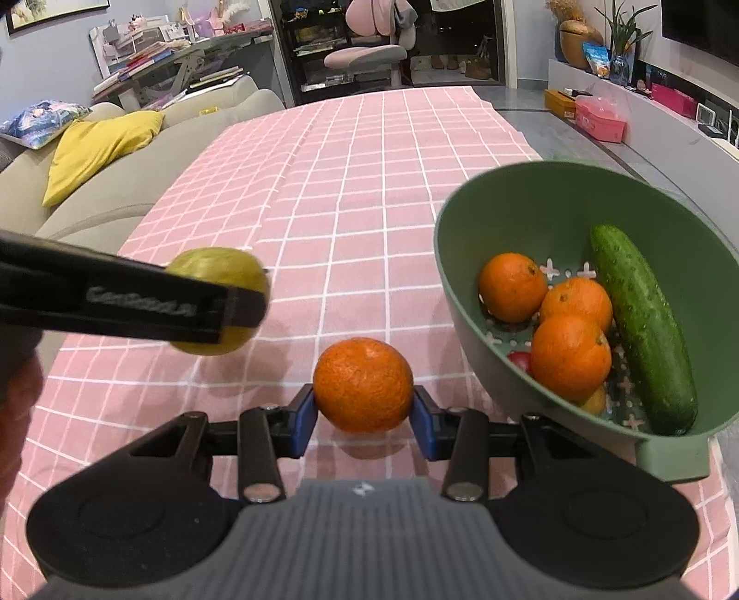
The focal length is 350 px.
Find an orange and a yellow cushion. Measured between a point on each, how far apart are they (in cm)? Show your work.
Orange: at (363, 380), depth ≈ 12.5 cm
Yellow cushion: at (88, 147), depth ≈ 78.0 cm
Difference in the image plane ≈ 109.1 cm
Depth difference = 78.0 - 12.5 = 65.5 cm
Straight-line distance = √(difference in the image plane² + depth difference²) = √(109.1² + 65.5²) = 127.3 cm
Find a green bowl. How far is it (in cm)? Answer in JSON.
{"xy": [537, 211], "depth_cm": 21.4}
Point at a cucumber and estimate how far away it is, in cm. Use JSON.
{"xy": [652, 338], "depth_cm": 12.6}
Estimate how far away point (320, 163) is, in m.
0.436
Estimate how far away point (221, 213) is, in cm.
38.8
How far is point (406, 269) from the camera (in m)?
0.265
